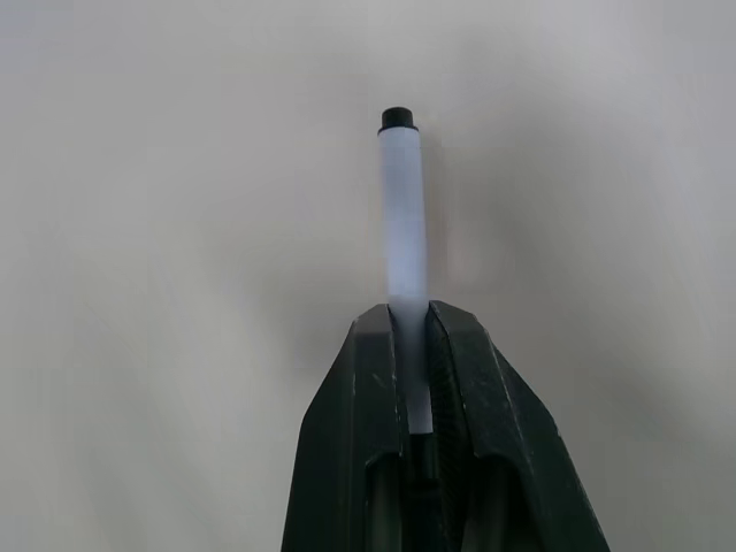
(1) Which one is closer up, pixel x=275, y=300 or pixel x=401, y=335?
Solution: Pixel x=401, y=335.
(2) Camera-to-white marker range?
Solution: 9.5 cm.
